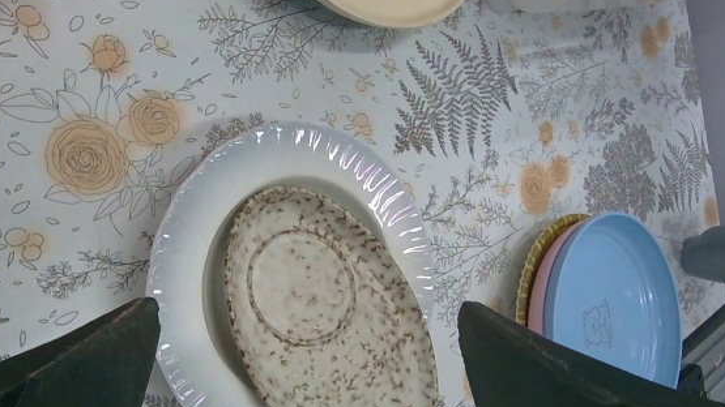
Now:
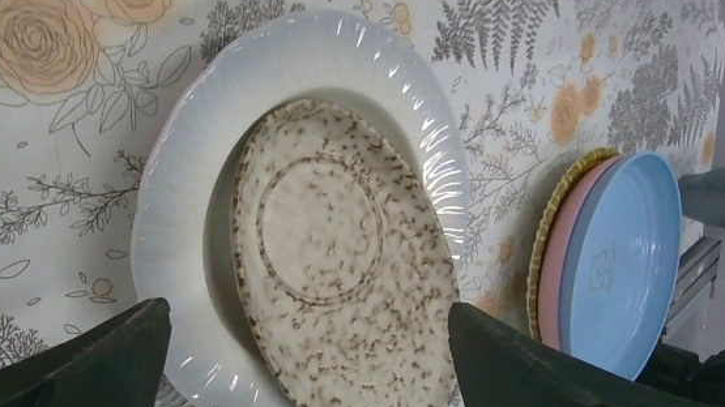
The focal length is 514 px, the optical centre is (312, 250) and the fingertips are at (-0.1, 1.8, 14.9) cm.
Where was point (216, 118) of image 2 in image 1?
[208, 200]
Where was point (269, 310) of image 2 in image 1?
[259, 349]
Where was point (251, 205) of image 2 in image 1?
[241, 266]
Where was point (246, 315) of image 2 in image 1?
[237, 348]
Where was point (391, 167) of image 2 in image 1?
[356, 234]
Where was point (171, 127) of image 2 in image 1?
[174, 207]
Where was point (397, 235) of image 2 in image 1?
[369, 289]
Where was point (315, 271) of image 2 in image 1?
[298, 319]
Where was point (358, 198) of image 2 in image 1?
[332, 260]
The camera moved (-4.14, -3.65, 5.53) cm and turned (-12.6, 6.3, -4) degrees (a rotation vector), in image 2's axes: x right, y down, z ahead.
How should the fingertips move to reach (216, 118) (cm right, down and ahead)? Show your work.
Same point in image 1: (208, 200)
Lens distortion: small
With the camera's turn undone = (208, 200) rotated by (12.6, -6.3, 4) degrees = (149, 68)
Shift in x = 149 - 216 = -67 px
Pixels from centre = 149 - 312 = -163 px
Depth = (focal length * move right - pixels from centre * move ahead) / shift = (514 * (-4.14) - (-163) * 5.53) / (-67) = (-2127.96 - (-901.39)) / (-67) = -1226.57 / (-67) = 18.3 cm
Right of the camera = (x - centre x) * depth / focal length = (216 - 312) * 18.3 / 514 = -3.4 cm
Down from the camera = (y - centre y) * depth / focal length = (118 - 250) * 18.3 / 514 = -4.7 cm
From the fingertips = (right, down, depth) - fingertips = (-3.4, -4.7, 18.3) - (-0.1, 1.8, 14.9) = (-3.3, -6.5, 3.4) cm
Is that point where the fingertips would close? no
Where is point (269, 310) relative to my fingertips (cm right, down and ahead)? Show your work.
Same point in image 1: (259, 349)
Lens distortion: small
With the camera's turn undone = (259, 349) rotated by (12.6, -6.3, 4) degrees = (199, 230)
Shift in y = 230 - 310 = -80 px
Pixels from centre = 230 - 250 = -20 px
Depth = (focal length * move down - pixels from centre * move ahead) / shift = (514 * (-3.65) - (-20) * 5.53) / (-80) = (-1876.1 - (-110.6)) / (-80) = -1765.5 / (-80) = 22.1 cm
Right of the camera = (x - centre x) * depth / focal length = (269 - 312) * 22.1 / 514 = -1.8 cm
Down from the camera = (y - centre y) * depth / focal length = (310 - 250) * 22.1 / 514 = 2.6 cm
From the fingertips = (right, down, depth) - fingertips = (-1.8, 2.6, 22.1) - (-0.1, 1.8, 14.9) = (-1.7, 0.8, 7.2) cm
Is that point where the fingertips would close? no
